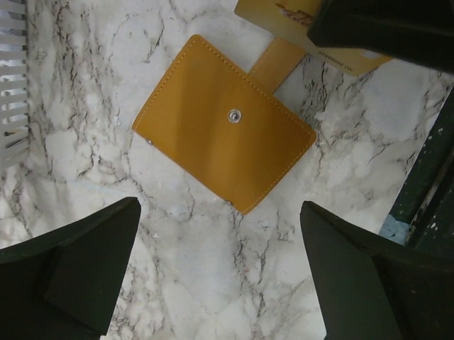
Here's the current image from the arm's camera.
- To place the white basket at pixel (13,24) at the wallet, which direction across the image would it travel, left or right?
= right
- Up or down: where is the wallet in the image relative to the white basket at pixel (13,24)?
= down
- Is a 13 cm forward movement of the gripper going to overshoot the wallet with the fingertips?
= Yes.
